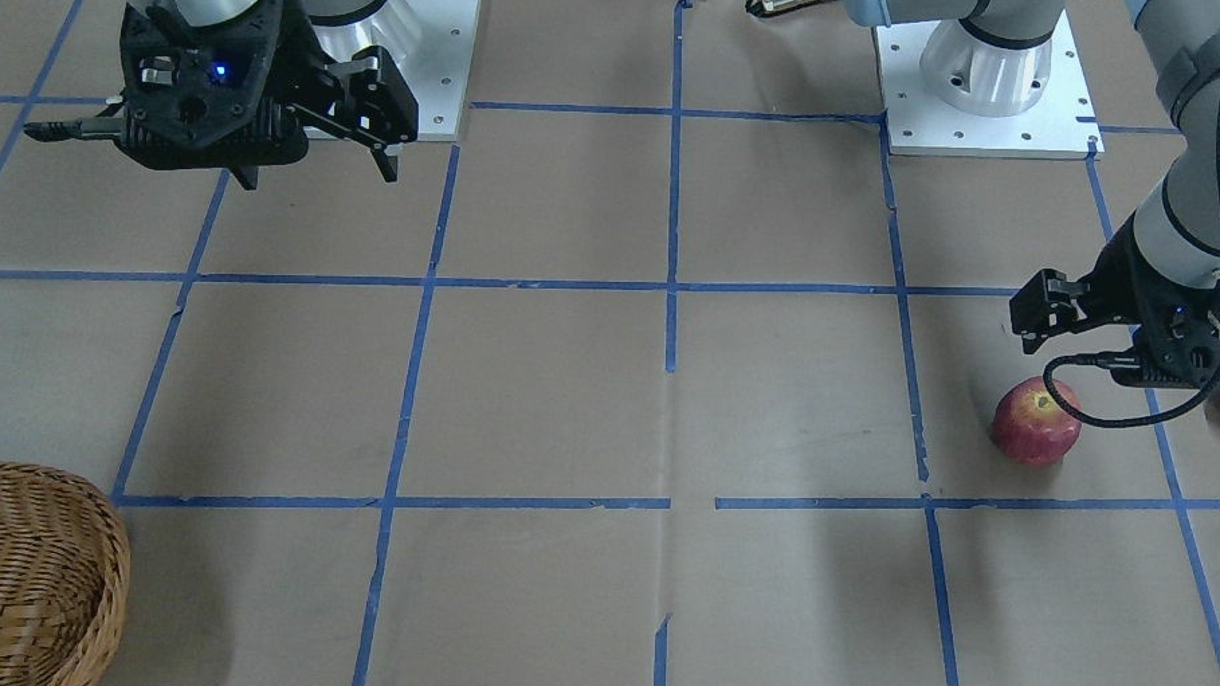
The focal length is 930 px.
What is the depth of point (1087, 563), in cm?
84.4
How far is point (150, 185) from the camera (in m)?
1.001
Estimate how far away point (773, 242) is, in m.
1.004
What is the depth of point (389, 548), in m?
0.821
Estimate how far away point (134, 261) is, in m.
0.950
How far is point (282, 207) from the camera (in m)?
0.999
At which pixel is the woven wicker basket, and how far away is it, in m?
(3, 587), 0.770 m
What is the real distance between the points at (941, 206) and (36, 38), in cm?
107.6
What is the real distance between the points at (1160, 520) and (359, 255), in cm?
83.5
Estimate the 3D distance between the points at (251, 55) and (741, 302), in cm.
56.2
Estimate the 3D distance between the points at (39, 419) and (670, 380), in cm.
58.4
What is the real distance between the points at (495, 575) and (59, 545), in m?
0.368
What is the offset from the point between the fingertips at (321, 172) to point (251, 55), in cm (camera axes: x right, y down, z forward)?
3.8, -2.5, -16.3
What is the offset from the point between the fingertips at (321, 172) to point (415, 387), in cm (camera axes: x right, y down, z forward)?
-3.0, 15.2, 26.6
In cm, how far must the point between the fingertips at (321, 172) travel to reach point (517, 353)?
32.6
